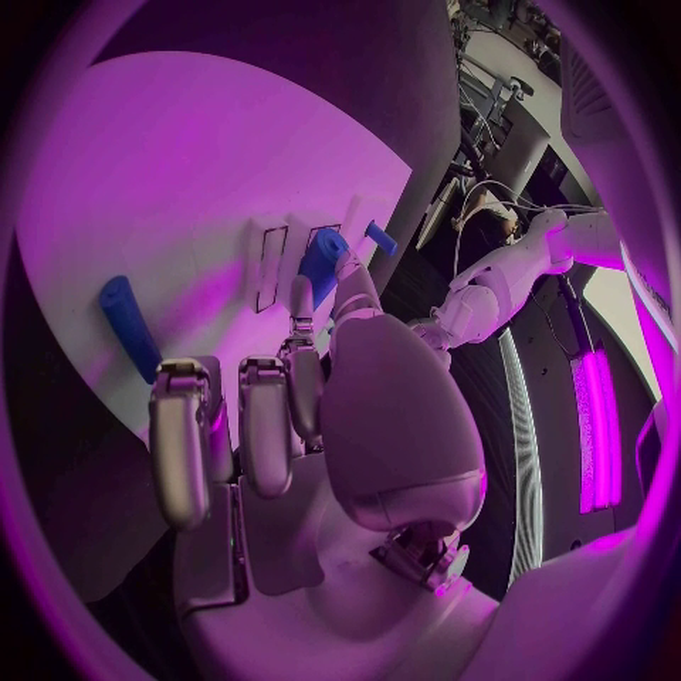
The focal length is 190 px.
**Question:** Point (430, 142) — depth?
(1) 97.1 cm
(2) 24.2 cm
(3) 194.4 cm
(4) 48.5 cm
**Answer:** (2)

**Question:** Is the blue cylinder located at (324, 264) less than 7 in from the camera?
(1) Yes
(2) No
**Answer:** (1)

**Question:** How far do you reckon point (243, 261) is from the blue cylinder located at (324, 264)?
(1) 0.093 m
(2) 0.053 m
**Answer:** (2)

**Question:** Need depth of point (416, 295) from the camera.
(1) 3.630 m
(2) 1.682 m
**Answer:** (2)

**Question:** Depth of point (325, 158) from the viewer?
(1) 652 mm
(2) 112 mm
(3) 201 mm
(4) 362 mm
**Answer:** (2)

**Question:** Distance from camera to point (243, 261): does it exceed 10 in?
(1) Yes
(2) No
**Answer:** (2)

